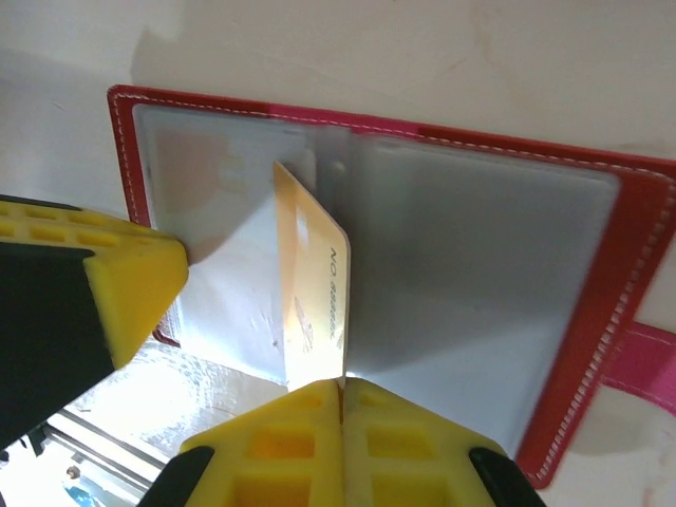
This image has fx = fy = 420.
[request] 2.5 inches: is the surface at column 387, row 246 farther than that from the camera?
[reply] Yes.
[request] Determine whether the surface at column 179, row 151 or the surface at column 670, row 346 is closer to the camera.
[reply] The surface at column 670, row 346.
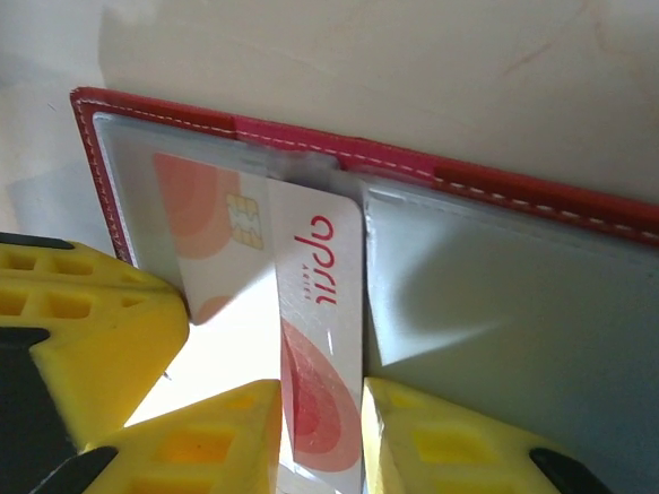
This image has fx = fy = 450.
[request] 11 inches: is the surface at column 6, row 161 farther than that from the camera?
[reply] No.
[request] Determine whether the surface at column 331, row 15 or the surface at column 286, row 340 is closer to the camera.
[reply] The surface at column 331, row 15.
